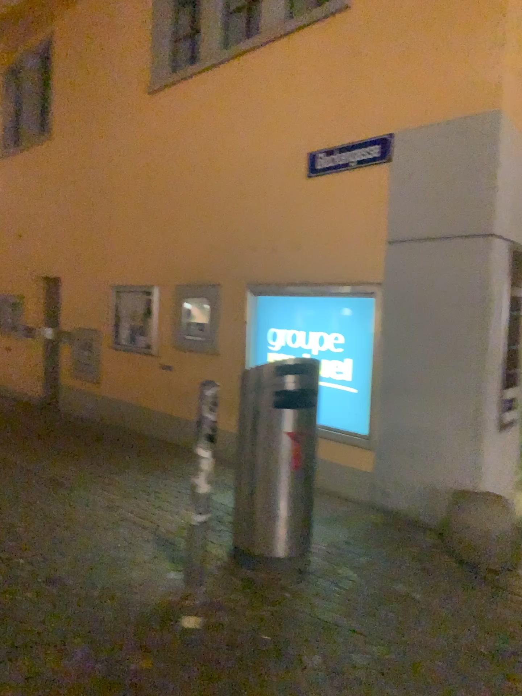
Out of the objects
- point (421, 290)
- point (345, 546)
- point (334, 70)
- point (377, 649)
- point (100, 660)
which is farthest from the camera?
point (334, 70)

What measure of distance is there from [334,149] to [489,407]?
2.39m

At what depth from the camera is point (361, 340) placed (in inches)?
186

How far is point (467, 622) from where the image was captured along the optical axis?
298 centimetres

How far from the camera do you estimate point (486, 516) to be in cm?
367

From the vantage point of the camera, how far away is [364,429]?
4.73 metres

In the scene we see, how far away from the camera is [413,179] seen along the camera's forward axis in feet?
14.0

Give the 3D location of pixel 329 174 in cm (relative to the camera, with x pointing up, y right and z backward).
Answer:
(138, 57, -483)

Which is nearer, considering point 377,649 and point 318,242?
point 377,649

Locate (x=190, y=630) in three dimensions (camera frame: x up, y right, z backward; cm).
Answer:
(-139, -33, -277)

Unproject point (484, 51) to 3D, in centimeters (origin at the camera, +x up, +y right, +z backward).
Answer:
(192, 149, -387)

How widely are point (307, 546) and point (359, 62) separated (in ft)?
12.0

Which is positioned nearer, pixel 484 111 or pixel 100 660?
pixel 100 660

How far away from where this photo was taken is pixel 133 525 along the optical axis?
4.11 m

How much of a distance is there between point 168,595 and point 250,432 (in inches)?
39.3

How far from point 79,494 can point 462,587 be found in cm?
299

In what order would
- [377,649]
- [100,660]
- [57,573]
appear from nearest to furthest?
1. [100,660]
2. [377,649]
3. [57,573]

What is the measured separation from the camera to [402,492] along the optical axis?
4.34 m

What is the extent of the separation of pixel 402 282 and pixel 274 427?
1655mm

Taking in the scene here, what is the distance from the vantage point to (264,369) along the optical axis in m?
3.41

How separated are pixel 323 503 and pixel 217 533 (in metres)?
1.12

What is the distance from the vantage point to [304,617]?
2.95m

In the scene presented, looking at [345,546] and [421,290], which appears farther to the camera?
[421,290]
